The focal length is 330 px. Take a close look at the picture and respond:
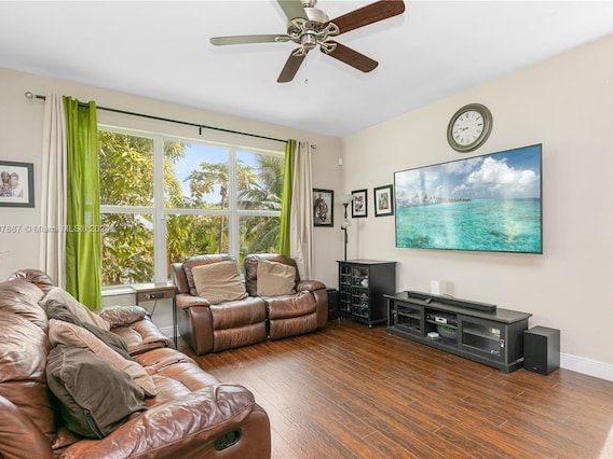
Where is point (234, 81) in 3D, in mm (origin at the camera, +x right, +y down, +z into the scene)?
(-729, -1518, 3404)

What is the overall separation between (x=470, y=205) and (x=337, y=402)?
93.1 inches

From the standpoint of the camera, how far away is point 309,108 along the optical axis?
13.5 feet

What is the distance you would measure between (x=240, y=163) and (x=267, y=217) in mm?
850

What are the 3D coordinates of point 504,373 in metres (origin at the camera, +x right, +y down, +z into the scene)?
(1.68, 1.22, 2.74)

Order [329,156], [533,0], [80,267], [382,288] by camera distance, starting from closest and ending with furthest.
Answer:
[533,0]
[80,267]
[382,288]
[329,156]

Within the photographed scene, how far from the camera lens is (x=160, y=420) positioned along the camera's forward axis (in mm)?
1167

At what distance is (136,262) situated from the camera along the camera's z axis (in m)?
3.95

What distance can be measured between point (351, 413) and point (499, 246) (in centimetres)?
216

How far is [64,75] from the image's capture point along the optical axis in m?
3.31

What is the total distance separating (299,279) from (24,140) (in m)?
3.31

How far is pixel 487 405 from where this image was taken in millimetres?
2255

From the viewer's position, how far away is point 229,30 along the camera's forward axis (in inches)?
101

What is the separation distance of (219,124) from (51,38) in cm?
190

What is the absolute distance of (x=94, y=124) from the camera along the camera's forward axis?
3.47m

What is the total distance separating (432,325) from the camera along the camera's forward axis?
351 cm

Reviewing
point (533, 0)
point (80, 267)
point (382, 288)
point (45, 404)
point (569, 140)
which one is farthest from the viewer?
point (382, 288)

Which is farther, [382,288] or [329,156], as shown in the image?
[329,156]

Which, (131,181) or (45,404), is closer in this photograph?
(45,404)

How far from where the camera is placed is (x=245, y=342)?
356 cm

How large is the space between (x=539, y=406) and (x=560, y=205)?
1701mm

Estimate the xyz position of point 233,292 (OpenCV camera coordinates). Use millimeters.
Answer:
(-842, 735, 3869)

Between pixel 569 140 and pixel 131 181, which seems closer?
pixel 569 140
